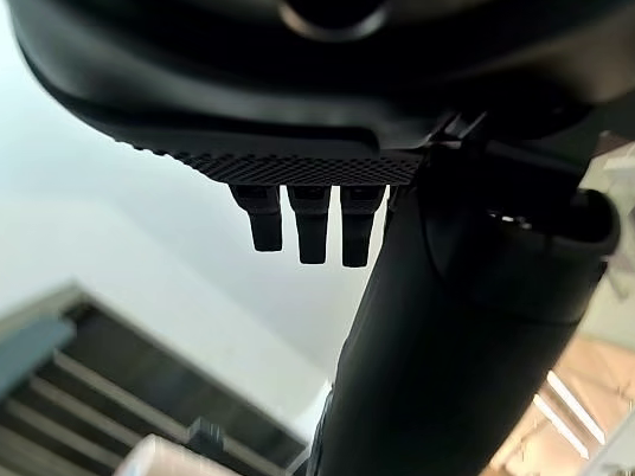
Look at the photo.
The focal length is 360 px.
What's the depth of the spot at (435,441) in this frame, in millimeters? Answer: around 77 mm
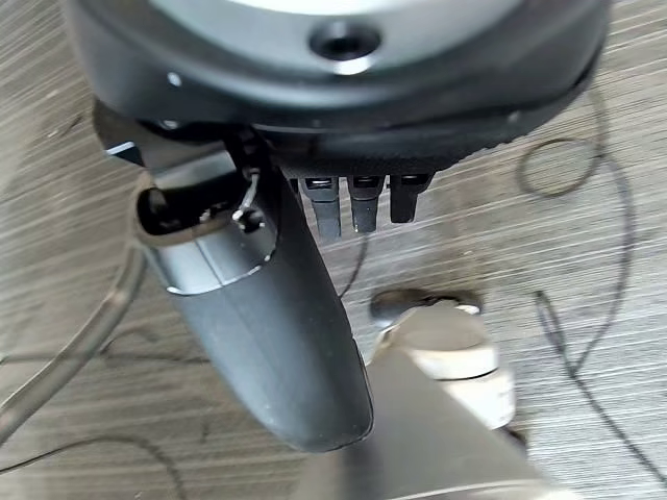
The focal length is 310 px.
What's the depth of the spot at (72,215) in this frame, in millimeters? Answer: around 754 mm
